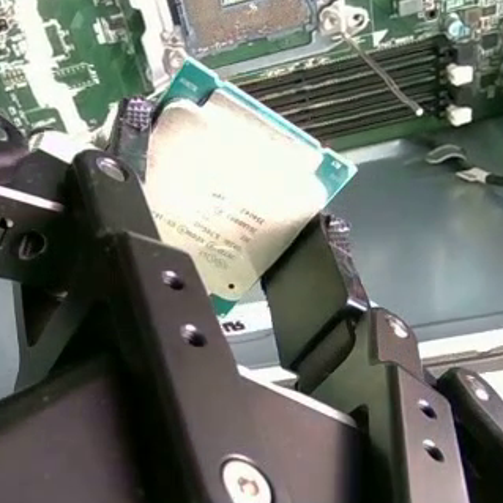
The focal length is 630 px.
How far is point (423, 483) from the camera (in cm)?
8.5
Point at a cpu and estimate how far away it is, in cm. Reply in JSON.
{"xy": [232, 196], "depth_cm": 14.9}
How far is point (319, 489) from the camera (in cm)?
8.4
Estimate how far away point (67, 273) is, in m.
0.117
